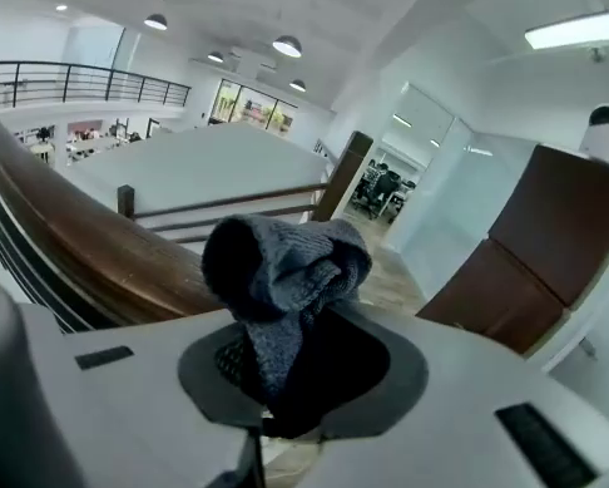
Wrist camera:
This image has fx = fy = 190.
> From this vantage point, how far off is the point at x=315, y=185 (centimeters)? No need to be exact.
144 cm
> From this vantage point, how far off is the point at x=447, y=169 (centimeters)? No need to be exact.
219 cm
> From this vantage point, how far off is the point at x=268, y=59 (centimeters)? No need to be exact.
373 cm
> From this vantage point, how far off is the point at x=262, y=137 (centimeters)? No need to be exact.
131 cm
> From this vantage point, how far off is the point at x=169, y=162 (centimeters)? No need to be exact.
145 cm
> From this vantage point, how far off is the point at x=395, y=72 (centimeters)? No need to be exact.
159 cm
